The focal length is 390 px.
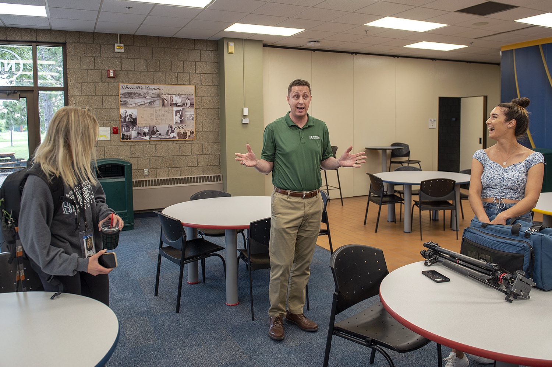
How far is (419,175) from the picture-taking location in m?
6.09

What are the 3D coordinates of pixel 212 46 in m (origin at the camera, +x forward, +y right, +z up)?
(7.22, -1.17, 2.54)

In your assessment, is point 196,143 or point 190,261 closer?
point 190,261

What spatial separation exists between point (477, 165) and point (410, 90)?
24.1ft

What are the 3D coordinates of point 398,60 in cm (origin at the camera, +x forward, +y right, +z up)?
(913, 287, 287)

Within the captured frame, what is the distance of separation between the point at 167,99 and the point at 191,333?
4990mm

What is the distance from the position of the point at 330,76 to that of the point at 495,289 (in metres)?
7.12

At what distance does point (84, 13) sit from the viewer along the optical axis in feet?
17.3

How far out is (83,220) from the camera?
72.1 inches

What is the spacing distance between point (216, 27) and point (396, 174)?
3.73 metres

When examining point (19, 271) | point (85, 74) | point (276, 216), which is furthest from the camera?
point (85, 74)

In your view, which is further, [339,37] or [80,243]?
[339,37]

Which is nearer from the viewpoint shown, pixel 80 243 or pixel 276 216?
pixel 80 243

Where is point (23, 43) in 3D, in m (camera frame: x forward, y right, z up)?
(6.09, -3.96, 2.18)

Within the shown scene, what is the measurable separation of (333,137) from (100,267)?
7.20 m

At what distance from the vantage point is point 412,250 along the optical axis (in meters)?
4.92

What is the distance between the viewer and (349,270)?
2115 mm

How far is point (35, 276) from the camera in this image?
1.76 m

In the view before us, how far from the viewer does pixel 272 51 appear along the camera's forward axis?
7.70 metres

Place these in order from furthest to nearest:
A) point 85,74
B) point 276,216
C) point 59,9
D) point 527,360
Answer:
point 85,74 → point 59,9 → point 276,216 → point 527,360

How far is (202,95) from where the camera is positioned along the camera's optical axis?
7234mm

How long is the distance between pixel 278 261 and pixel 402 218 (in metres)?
4.46

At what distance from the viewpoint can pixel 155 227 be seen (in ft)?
20.7
